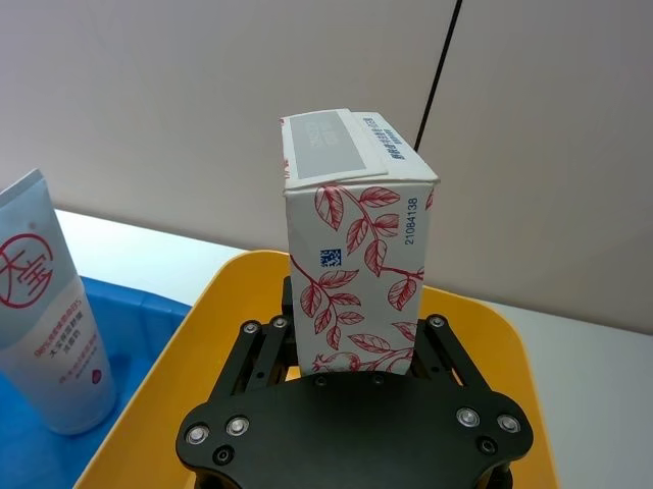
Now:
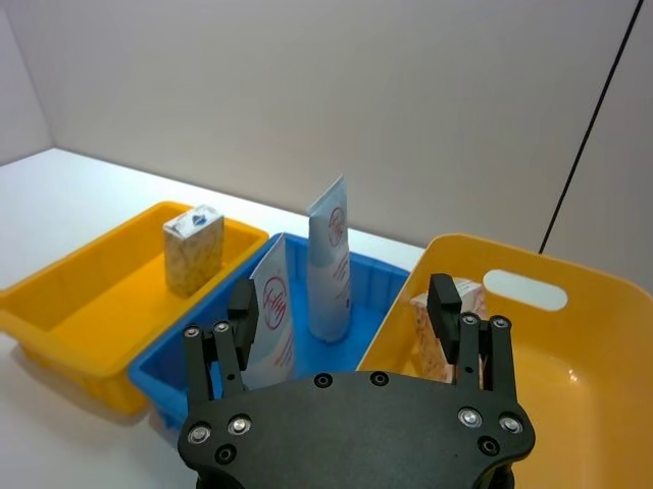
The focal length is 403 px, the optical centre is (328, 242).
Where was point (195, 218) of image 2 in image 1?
out of view
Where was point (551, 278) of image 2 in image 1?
hidden
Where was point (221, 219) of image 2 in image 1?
out of view
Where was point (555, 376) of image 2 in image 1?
hidden
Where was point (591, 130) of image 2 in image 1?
[435, 87]
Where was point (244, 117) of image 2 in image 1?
out of view
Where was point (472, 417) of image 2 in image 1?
on the gripper
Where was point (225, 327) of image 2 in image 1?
on the gripper
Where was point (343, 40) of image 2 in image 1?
out of view
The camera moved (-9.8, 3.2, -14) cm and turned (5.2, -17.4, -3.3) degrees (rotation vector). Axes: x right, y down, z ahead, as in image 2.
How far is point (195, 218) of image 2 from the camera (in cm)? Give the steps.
Match in image 1: out of view, so can't triangulate
Depth ≈ 42.7 cm
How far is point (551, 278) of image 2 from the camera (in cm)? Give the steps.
Match in image 1: hidden, so can't triangulate
Depth ≈ 36.5 cm
